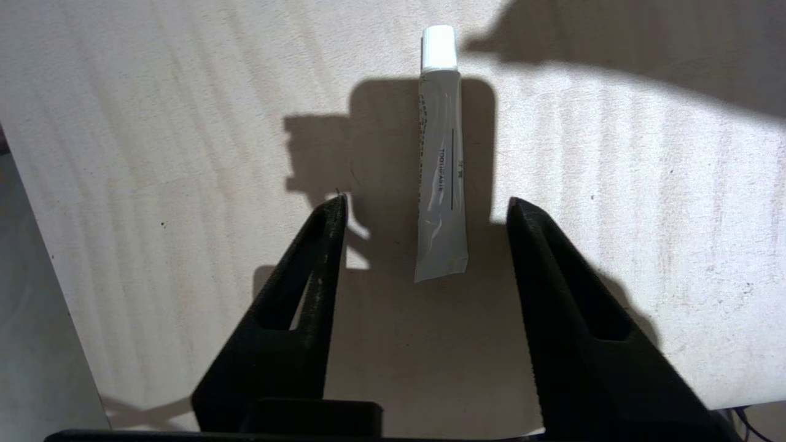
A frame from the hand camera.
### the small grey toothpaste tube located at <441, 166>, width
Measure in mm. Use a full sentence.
A grasp on the small grey toothpaste tube located at <441, 166> requires a jaw opening of about 13mm.

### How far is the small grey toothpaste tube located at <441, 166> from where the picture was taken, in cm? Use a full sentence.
The range from the camera to the small grey toothpaste tube located at <441, 166> is 12.1cm.

